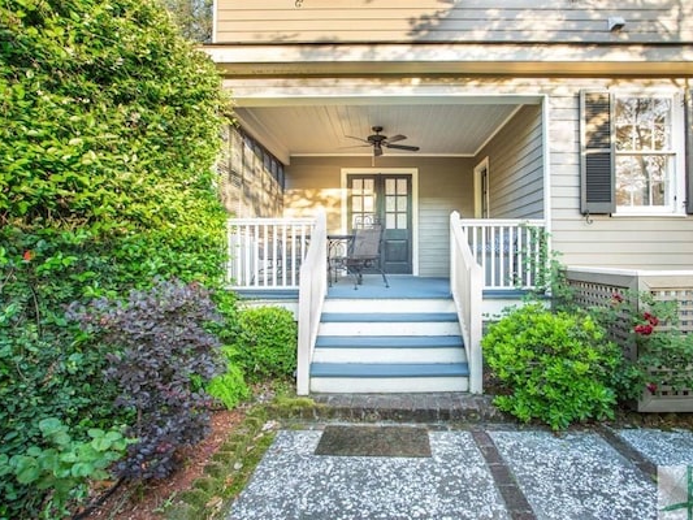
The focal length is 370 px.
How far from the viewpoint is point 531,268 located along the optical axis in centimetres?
387

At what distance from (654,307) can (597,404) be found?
33.1 inches

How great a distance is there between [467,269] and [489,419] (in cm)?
127

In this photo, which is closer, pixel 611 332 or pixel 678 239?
pixel 611 332

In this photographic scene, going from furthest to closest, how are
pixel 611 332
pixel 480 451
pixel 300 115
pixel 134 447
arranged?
1. pixel 300 115
2. pixel 611 332
3. pixel 480 451
4. pixel 134 447

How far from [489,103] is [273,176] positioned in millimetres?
3649

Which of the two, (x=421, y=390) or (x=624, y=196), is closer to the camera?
(x=421, y=390)

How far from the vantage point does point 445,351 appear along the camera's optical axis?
131 inches

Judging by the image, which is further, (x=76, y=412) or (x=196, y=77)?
(x=196, y=77)

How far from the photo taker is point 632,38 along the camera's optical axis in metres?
4.00

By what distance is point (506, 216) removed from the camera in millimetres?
5195

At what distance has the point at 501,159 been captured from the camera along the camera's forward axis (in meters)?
5.47

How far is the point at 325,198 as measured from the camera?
6.94 metres

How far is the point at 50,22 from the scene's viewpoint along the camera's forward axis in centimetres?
215

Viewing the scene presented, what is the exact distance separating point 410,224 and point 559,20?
374 cm

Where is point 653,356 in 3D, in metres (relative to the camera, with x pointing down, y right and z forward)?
(0.71, 2.26, 2.55)

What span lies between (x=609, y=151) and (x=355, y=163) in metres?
4.14

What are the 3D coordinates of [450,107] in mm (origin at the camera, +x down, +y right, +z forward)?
(-1979, 1362, 4686)

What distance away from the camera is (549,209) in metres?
3.93

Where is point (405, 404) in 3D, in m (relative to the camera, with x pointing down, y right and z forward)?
(1.15, 0.47, 2.89)

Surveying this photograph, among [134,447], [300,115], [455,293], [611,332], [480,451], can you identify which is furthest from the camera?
[300,115]

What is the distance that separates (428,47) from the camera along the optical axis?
3754 mm

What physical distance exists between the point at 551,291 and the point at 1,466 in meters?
4.21
